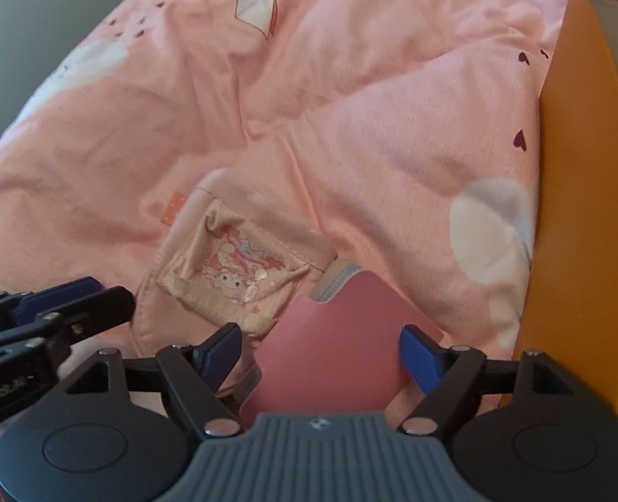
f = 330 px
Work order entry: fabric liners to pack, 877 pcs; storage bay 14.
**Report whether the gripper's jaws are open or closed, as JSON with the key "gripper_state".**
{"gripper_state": "open"}

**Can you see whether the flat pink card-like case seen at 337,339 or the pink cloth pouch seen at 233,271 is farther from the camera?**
The pink cloth pouch.

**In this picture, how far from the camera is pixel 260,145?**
About 24.3 cm.

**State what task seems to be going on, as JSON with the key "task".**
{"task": "picking up or placing a flat pink object on pink patterned fabric"}

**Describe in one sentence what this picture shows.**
A black gripper with blue pads is positioned around a flat pink object lying beside a small pink cloth item with a cartoon print, on pink patterned fabric with an orange-brown surface at the right.

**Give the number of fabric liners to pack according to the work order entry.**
877 pcs

